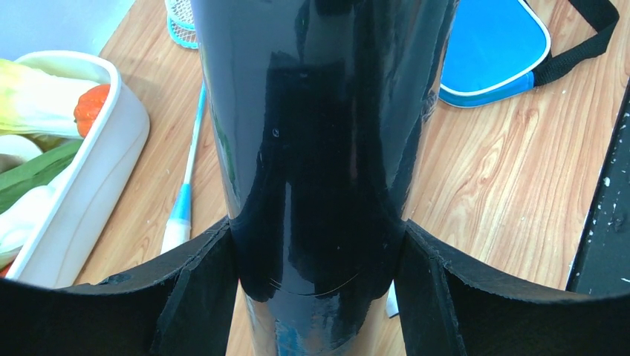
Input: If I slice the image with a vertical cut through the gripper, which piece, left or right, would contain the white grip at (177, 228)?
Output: left
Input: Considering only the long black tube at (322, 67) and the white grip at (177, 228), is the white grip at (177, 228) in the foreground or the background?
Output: the background
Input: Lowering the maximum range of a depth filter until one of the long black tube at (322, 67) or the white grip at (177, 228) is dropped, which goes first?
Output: the white grip
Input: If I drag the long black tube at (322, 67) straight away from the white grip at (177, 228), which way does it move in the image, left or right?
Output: right
